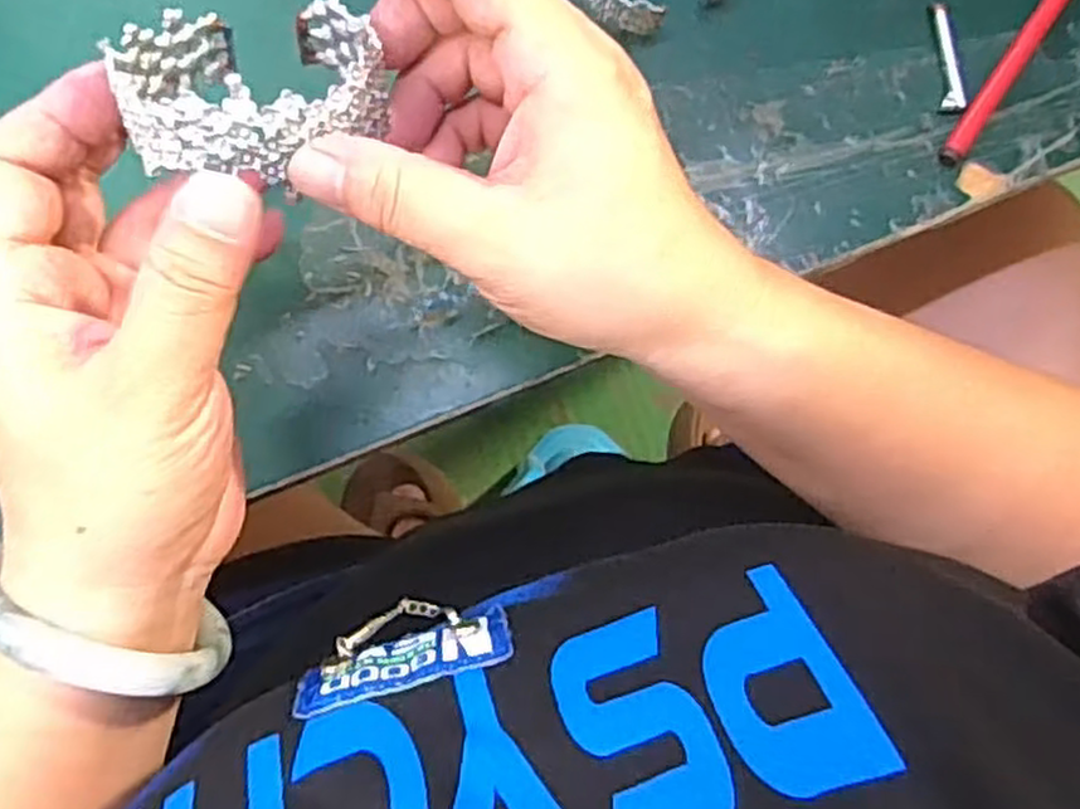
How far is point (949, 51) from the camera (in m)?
0.335
